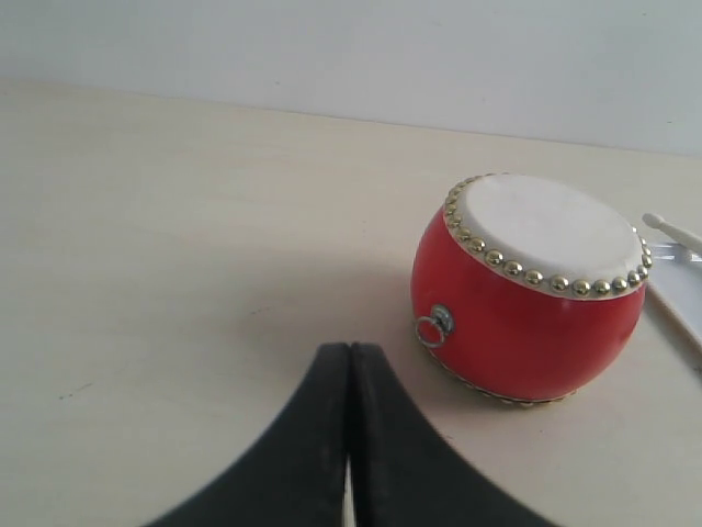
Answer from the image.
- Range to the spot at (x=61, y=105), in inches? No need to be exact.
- I'd say 24 inches.
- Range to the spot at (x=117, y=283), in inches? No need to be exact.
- I'd say 15 inches.
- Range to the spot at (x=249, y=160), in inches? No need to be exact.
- I'd say 22 inches.
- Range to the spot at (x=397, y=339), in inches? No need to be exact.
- I'd say 15 inches.
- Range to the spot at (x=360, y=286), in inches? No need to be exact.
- I'd say 16 inches.
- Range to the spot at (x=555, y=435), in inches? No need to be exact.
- I'd say 13 inches.
